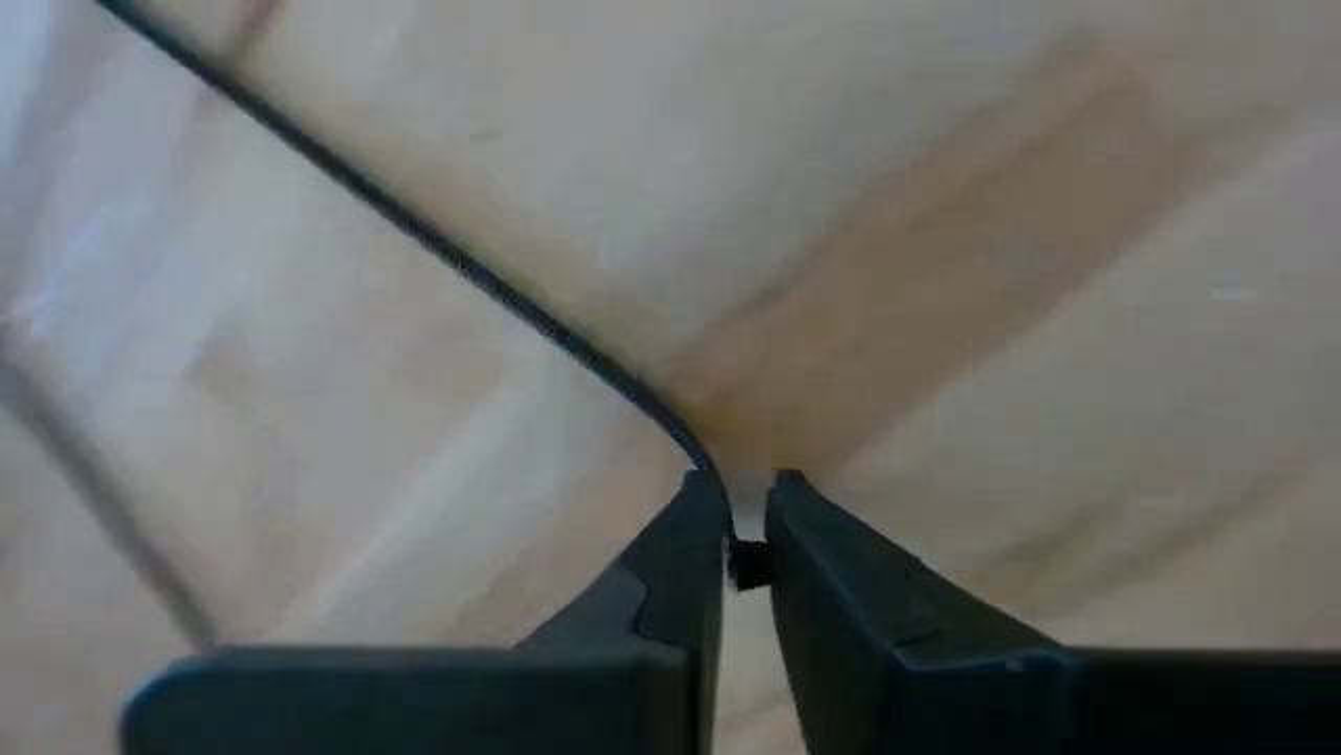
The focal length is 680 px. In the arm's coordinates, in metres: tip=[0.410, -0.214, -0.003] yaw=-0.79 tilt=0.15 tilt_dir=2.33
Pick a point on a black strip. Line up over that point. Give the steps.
Black strip: at (357, 181)
Where the gripper would land: (739, 485)
Offset right in the image ≈ -0.061 m
Offset up in the image ≈ 0.049 m
Image right, in the arm's axes = (cos(yaw), sin(yaw)) = (cos(-0.79), sin(-0.79)) = (0.704, -0.710)
Image up, in the arm's axes = (-sin(yaw), cos(yaw)) = (0.710, 0.704)
Move = offset right × image right + offset up × image up = -0.061 × (0.704, -0.710) + 0.049 × (0.710, 0.704) = (-0.008, 0.078) m
Goal = tip + move = (0.410, -0.214) + (-0.008, 0.078) = (0.402, -0.136) m
Length of the move = √((-0.008)² + 0.078²) = 0.078 m
Lined up before the move (within 0.02 m)? 0.078 ≥ 0.02, so no
